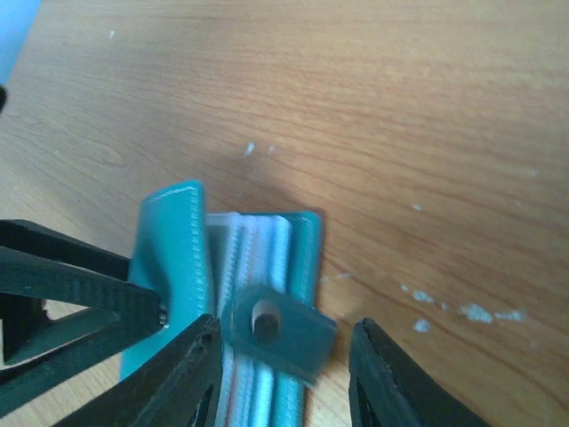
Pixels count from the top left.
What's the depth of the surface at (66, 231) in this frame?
9.8 inches or so.
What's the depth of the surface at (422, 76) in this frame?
5.0 inches or so.
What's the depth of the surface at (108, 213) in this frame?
8.8 inches or so.
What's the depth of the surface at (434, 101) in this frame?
4.8 inches or so.
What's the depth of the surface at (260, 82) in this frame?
6.9 inches or so.
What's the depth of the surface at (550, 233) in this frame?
3.8 inches or so.
